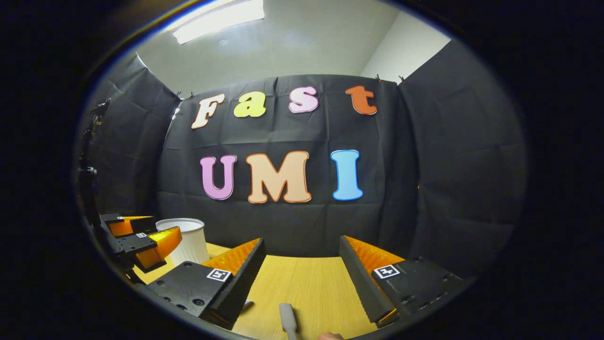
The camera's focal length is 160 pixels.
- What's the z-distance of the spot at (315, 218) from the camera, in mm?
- Approximately 632 mm.
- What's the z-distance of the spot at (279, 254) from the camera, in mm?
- Approximately 617 mm.
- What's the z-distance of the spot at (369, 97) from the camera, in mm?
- Approximately 683 mm.
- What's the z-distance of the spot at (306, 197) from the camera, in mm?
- Approximately 639 mm.
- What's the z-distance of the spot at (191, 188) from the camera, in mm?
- Approximately 650 mm.
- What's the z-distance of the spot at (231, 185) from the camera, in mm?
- Approximately 646 mm.
